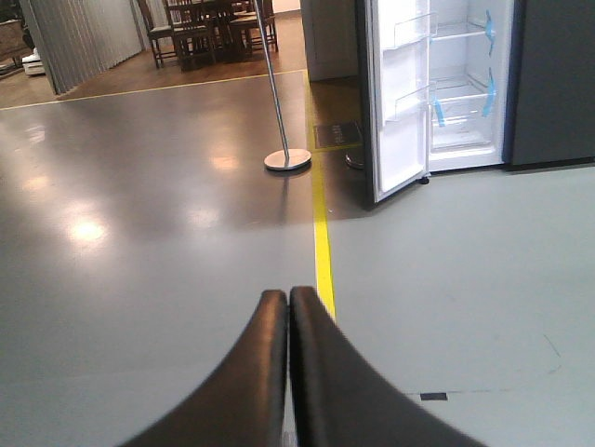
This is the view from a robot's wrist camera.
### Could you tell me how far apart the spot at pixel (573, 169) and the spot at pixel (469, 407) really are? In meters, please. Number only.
1.42

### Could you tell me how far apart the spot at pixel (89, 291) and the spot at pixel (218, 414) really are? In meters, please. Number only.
1.87

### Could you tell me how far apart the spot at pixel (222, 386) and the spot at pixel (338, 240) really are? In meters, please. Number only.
1.76

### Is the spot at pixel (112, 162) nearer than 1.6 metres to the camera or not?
No.

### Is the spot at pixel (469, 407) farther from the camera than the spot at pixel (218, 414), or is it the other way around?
spot at pixel (469, 407)

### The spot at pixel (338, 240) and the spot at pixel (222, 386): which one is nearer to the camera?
spot at pixel (222, 386)

